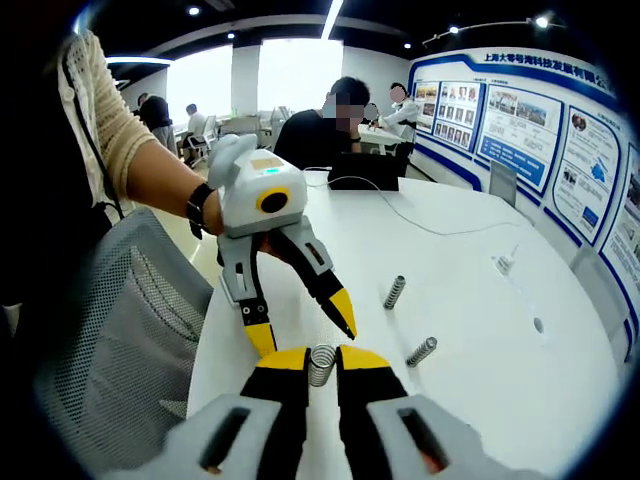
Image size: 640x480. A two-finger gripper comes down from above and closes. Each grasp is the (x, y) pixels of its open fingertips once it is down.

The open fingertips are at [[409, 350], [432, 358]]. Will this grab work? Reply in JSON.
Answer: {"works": true}

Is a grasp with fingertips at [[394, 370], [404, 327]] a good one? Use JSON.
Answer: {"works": false, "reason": "misses"}

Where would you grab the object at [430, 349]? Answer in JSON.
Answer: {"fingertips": [[417, 369], [423, 339]]}

